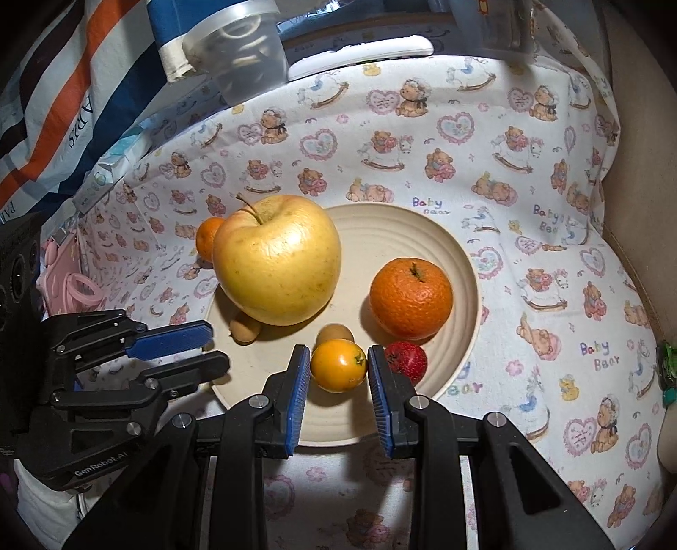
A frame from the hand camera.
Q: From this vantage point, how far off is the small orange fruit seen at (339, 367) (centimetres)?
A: 11.2 centimetres
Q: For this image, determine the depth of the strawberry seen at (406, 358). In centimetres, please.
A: 12.5 centimetres
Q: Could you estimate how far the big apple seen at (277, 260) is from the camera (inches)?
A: 5.4 inches
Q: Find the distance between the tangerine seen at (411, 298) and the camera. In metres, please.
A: 0.131 metres
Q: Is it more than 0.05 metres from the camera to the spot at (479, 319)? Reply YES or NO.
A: YES
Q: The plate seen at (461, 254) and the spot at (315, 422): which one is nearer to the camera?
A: the spot at (315, 422)
